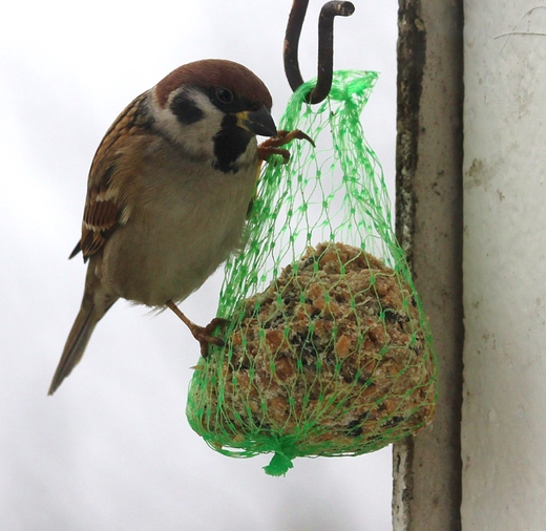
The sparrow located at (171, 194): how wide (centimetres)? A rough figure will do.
It measures about 6 centimetres.

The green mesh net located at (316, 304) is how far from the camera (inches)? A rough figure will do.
Depth: 13 inches.

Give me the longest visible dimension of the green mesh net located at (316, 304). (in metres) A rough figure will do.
0.12 metres.

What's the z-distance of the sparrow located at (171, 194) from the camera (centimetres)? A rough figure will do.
It's about 39 centimetres away.

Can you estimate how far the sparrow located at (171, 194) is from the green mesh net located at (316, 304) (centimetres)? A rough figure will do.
About 9 centimetres, straight-line.

